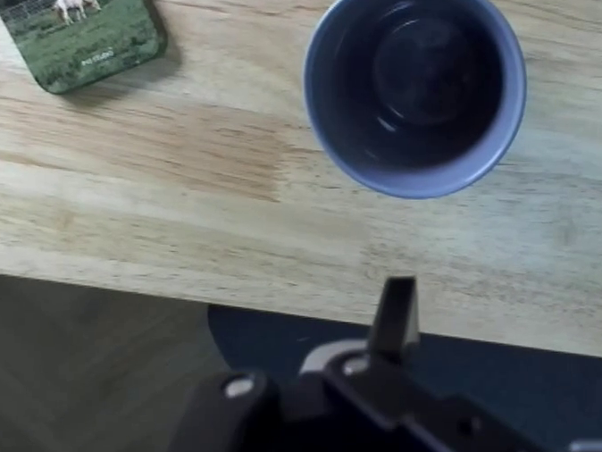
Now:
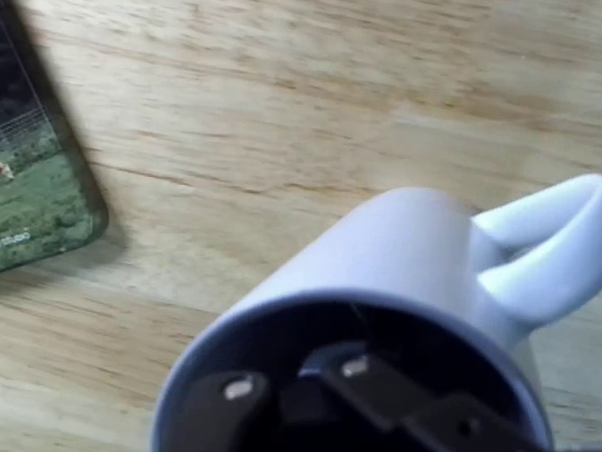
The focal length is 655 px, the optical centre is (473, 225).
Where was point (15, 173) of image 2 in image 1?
[101, 6]
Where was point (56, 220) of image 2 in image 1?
[132, 39]
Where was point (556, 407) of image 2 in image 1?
[498, 165]
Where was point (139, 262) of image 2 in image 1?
[191, 74]
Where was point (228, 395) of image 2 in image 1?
on the gripper
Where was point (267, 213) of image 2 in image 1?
[282, 30]
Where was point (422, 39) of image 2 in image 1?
out of view
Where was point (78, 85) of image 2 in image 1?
out of view
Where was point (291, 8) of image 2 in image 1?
out of view
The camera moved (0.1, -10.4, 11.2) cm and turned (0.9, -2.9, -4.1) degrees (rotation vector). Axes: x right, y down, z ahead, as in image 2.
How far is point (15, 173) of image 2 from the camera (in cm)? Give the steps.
Same point in image 1: (101, 6)
Lens distortion: small
Without the rotation = (101, 6) rotated by (-0.9, 2.9, 4.1) degrees = (161, -1)
Disparity in y = -1 - 173 = -174 px
Pixels from centre = -1 - 225 = -226 px
Depth = (focal length · move down - pixels from centre · move ahead) / disparity = (655 · (-10.4) - (-226) · 11.2) / (-174) = (-6812 - (-2531.2)) / (-174) = -4280.8 / (-174) = 24.6 cm
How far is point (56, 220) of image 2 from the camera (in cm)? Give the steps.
Same point in image 1: (132, 39)
Lens distortion: small
Without the rotation = (132, 39) rotated by (-0.9, 2.9, 4.1) degrees = (188, 32)
Disparity in y = 32 - 220 = -188 px
Pixels from centre = 32 - 225 = -193 px
Depth = (focal length · move down - pixels from centre · move ahead) / disparity = (655 · (-10.4) - (-193) · 11.2) / (-188) = (-6812 - (-2161.6)) / (-188) = -4650.4 / (-188) = 24.7 cm
